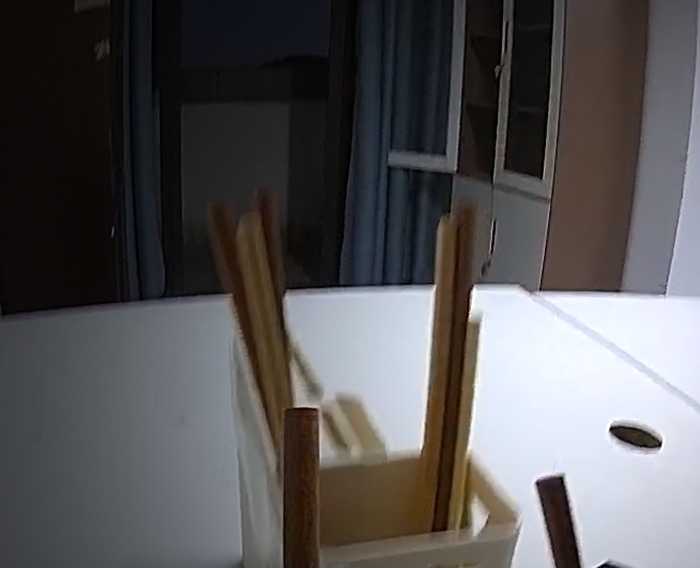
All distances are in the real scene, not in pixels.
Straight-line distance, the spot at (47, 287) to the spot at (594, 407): 1.95 meters.
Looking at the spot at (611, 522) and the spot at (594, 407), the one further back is the spot at (594, 407).
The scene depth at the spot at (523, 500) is 0.48 meters.
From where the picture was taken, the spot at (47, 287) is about 2.11 meters away.
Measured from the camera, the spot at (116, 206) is 2.19 meters away.
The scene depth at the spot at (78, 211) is 2.07 meters.
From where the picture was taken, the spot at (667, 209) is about 2.11 meters away.
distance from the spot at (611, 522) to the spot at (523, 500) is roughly 0.07 meters
